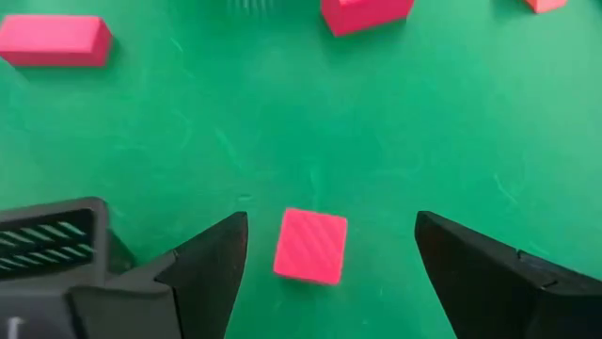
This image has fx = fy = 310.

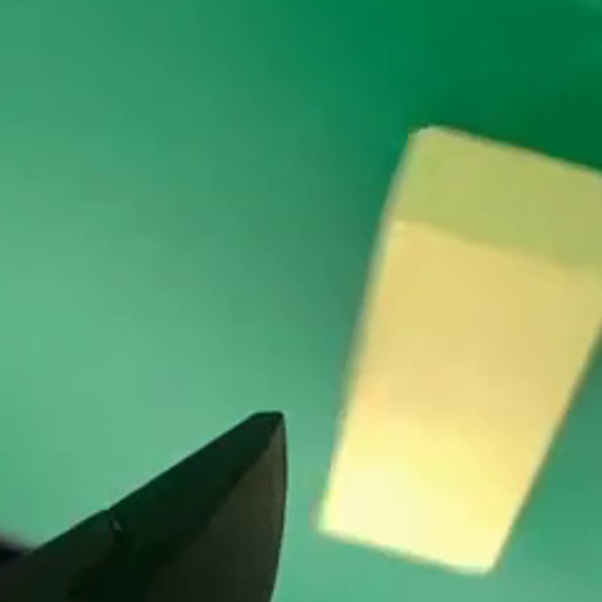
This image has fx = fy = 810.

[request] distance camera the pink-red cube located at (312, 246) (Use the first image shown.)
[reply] 126 mm
